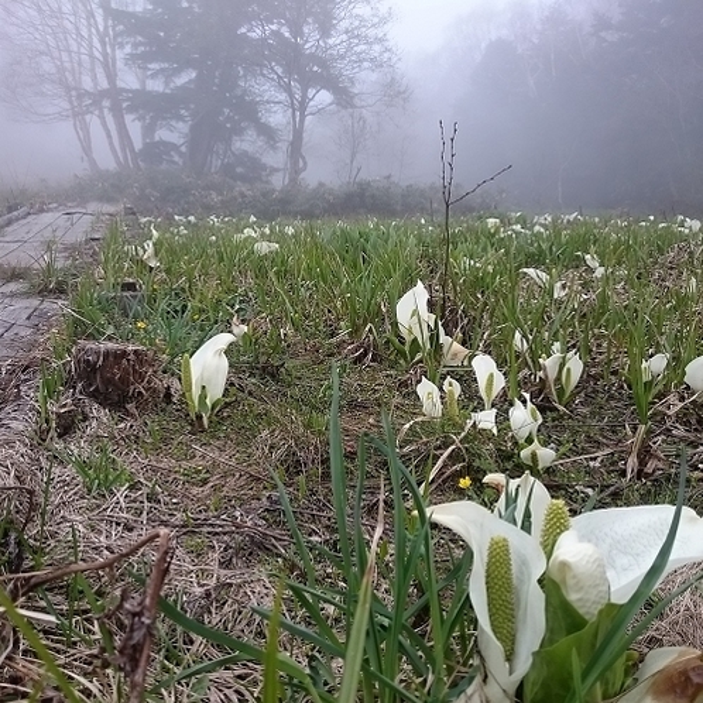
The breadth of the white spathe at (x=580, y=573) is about 6 centimetres.
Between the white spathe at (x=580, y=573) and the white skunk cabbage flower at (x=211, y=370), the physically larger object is the white skunk cabbage flower.
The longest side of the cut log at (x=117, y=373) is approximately 21 centimetres.
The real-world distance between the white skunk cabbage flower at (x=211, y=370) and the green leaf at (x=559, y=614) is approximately 106 centimetres.
